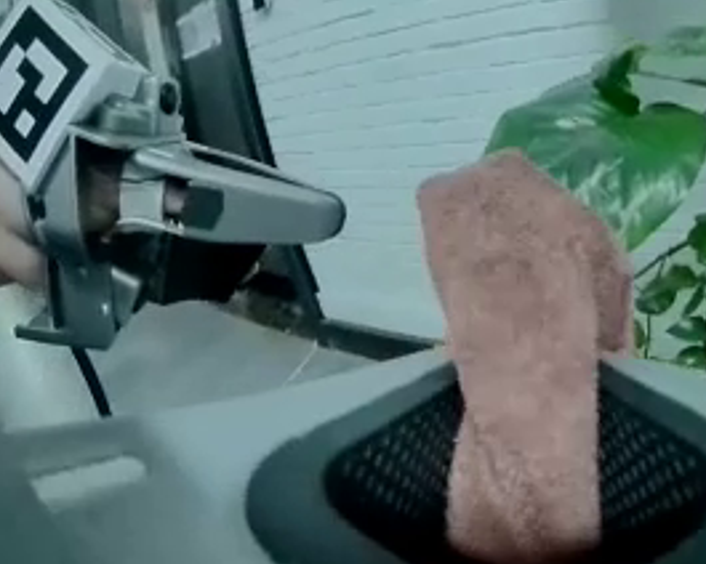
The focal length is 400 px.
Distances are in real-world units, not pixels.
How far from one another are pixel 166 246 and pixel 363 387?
169mm

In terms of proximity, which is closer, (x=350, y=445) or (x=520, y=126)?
(x=350, y=445)

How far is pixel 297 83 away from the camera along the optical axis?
1.256 metres

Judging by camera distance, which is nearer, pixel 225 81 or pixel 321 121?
pixel 321 121

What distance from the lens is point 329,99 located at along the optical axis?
1.201 m

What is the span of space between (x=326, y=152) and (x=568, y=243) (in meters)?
1.317

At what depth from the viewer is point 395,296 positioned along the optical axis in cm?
148.4

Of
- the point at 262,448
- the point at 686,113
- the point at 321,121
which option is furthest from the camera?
the point at 321,121

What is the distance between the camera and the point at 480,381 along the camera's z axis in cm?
8.0

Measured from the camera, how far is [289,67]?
49.03 inches

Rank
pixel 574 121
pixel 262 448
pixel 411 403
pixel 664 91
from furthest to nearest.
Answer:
pixel 664 91
pixel 574 121
pixel 411 403
pixel 262 448

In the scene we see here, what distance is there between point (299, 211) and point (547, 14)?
800mm

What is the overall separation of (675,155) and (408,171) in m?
0.919

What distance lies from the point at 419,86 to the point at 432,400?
1.031 metres

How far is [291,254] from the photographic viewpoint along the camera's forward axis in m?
1.689

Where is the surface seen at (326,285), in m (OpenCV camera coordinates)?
(-0.104, 0.016, 1.720)

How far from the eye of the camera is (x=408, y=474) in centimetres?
9.1

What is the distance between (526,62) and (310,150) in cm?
80.8

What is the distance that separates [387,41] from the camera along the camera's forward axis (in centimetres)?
95.8

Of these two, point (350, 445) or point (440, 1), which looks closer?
point (350, 445)

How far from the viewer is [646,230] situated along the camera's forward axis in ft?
0.878

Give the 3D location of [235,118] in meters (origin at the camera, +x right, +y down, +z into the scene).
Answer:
(-0.573, -0.704, 1.859)

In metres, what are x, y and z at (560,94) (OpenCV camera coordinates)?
(0.229, -0.211, 0.386)
